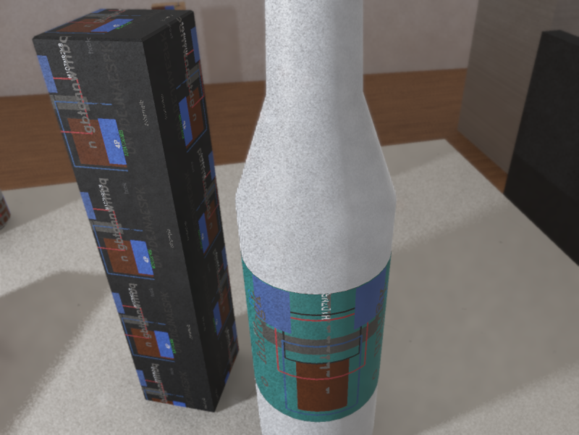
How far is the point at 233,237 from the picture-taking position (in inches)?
15.76

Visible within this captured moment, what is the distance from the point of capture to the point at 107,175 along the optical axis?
19.3cm

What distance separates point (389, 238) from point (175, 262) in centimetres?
9.0

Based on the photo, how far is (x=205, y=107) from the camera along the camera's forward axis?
215 millimetres

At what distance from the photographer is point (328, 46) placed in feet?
0.467

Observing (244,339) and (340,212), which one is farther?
(244,339)

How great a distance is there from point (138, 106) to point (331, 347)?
0.113 metres

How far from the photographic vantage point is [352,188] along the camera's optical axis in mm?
160

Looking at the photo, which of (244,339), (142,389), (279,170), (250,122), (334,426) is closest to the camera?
(279,170)

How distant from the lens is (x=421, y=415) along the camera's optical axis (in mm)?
263

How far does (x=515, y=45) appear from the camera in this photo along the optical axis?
1580 mm

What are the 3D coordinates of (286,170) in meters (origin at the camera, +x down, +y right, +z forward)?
(-0.015, -0.001, 0.159)

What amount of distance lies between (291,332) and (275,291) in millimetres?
20

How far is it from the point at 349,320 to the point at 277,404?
0.062 m

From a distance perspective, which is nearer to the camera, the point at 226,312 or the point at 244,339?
the point at 226,312

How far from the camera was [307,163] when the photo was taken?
0.156 metres

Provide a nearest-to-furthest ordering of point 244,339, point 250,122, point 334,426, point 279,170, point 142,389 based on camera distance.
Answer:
point 279,170 → point 334,426 → point 142,389 → point 244,339 → point 250,122

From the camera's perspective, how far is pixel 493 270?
0.356m

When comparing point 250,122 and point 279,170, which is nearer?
point 279,170

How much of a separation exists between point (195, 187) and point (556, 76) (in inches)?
16.84

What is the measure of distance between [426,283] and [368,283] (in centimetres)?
18.1

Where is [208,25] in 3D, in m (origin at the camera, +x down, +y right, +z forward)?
(-0.944, -0.400, 2.448)

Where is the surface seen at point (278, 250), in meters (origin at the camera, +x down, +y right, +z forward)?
(0.011, -0.004, 0.169)
